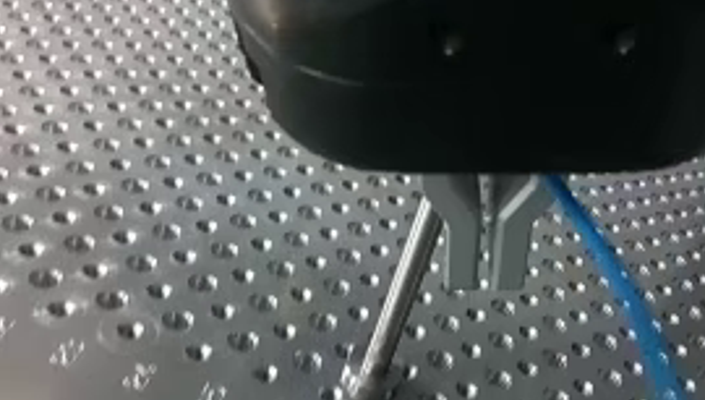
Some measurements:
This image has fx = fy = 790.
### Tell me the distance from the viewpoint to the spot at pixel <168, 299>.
about 25 centimeters

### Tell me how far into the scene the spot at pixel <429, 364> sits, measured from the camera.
about 25 centimeters

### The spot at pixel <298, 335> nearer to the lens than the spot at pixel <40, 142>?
yes

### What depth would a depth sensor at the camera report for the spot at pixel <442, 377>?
about 25 centimeters

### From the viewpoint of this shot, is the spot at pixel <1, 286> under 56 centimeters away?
yes

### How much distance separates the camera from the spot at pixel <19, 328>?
about 22 centimeters

